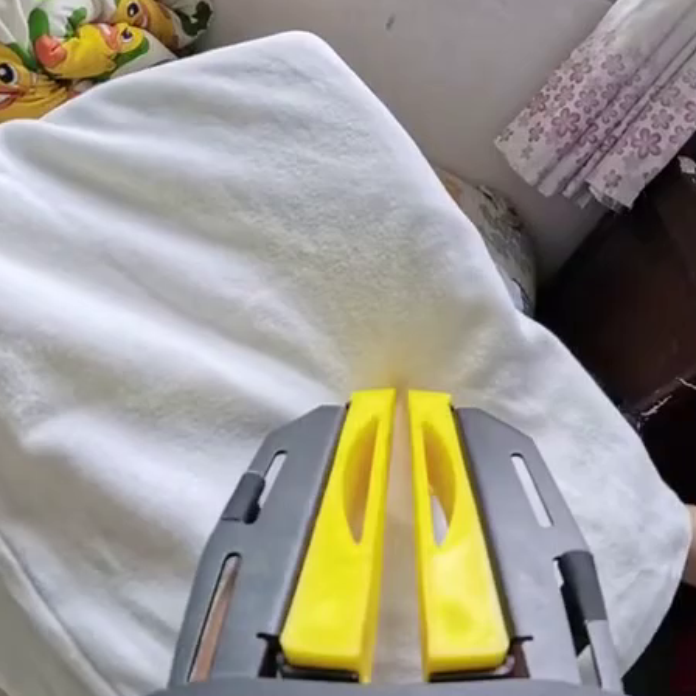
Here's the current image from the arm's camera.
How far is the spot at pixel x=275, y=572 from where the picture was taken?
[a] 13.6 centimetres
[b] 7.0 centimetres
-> b
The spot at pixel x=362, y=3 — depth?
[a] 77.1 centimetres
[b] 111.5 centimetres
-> a
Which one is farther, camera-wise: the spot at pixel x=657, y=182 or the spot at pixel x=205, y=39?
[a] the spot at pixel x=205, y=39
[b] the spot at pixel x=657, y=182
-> a
